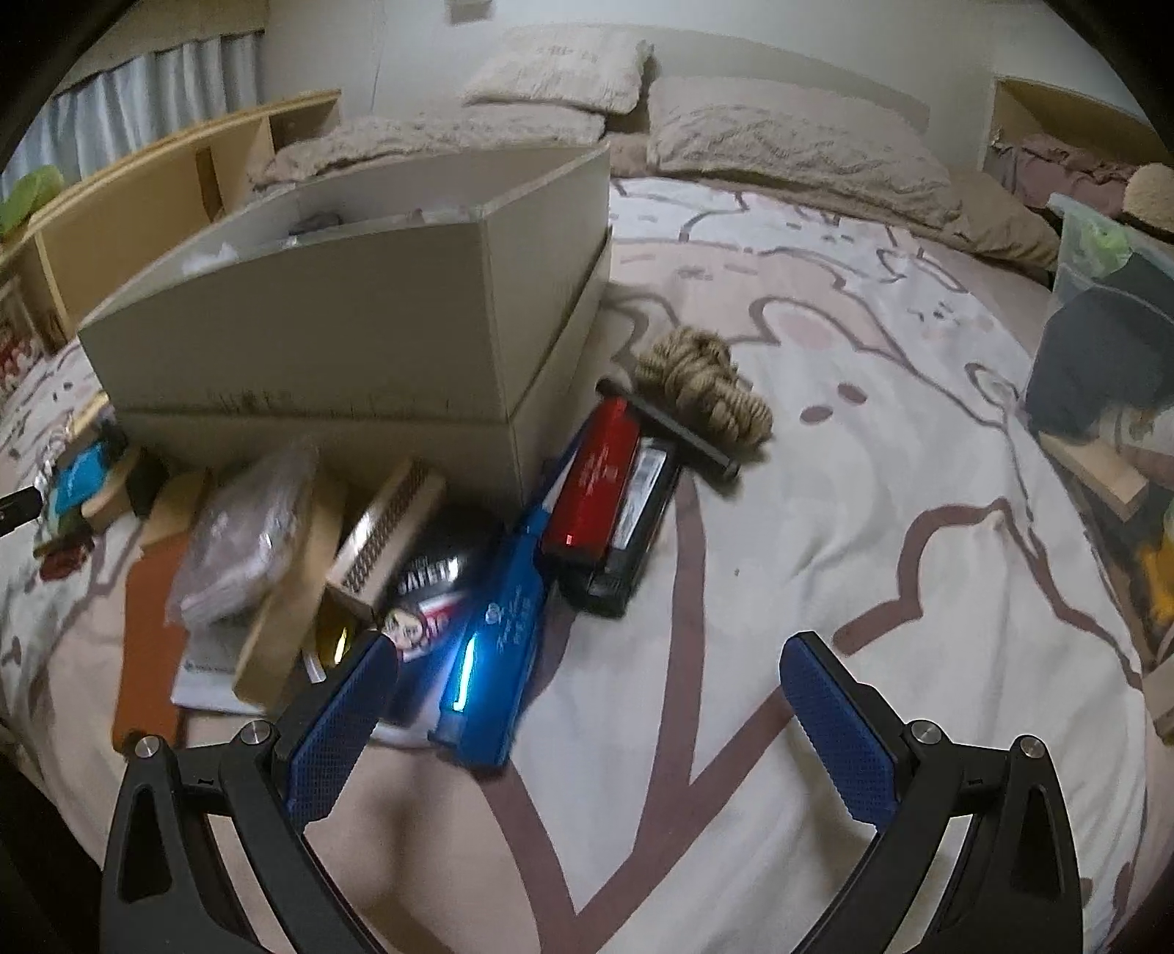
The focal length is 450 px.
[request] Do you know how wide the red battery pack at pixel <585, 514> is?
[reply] 23 millimeters
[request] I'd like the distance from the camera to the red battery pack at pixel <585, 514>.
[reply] 163 millimeters
